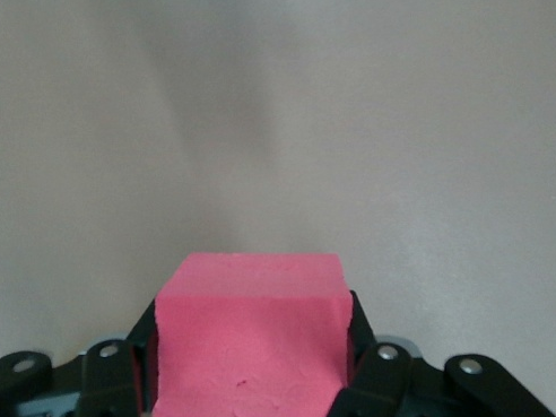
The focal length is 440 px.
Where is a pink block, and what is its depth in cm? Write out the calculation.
Location: (254, 324)
Opposite edges: (159, 340), (345, 341)
Size in pixels = √((345 − 159)² + (341 − 340)²) = 186 px
Actual size ≈ 5.6 cm
Depth = focal length × actual size / size in pixels = 440 × 5.6 / 186 = 13.2 cm
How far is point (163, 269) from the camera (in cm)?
37.4
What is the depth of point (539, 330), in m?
0.350
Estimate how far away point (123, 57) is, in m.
0.347
